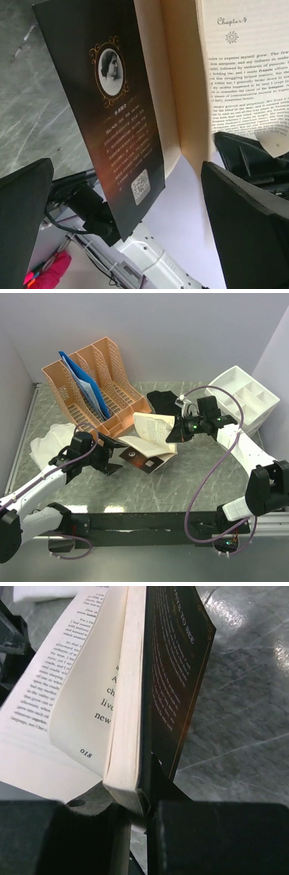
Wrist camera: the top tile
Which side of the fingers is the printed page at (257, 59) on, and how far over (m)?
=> 0.102 m right
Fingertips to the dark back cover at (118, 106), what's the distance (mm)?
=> About 57 mm
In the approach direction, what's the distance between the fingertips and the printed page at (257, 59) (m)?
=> About 0.098 m
